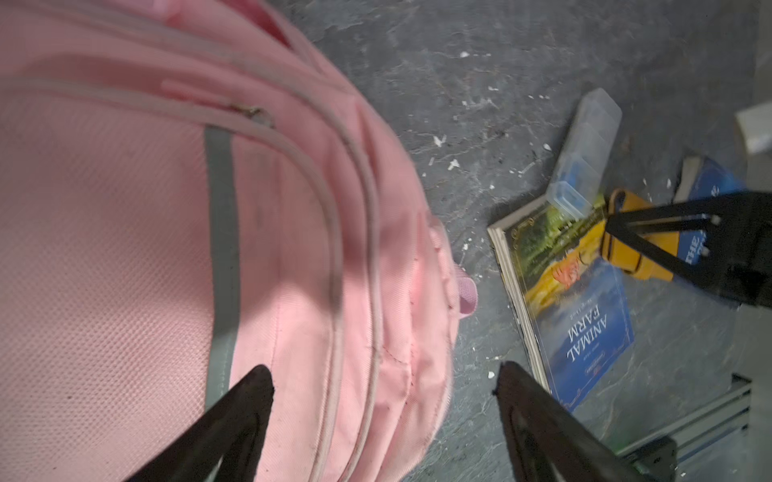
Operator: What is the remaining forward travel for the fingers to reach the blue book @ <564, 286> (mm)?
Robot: about 165 millimetres
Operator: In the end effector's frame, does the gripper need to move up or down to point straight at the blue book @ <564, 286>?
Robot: down
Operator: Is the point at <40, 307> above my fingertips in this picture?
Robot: yes
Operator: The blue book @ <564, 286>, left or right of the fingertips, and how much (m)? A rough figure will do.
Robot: 0.19 metres right
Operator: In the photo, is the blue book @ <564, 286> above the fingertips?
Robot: yes
